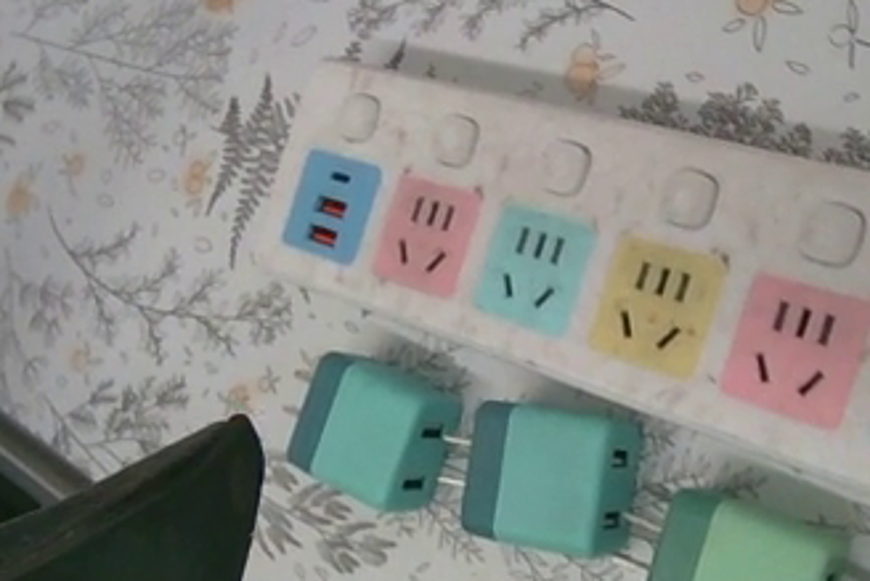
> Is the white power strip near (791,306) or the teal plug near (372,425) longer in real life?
The white power strip.
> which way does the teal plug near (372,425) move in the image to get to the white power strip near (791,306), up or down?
Up.
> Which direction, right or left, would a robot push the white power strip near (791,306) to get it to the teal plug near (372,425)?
Left.
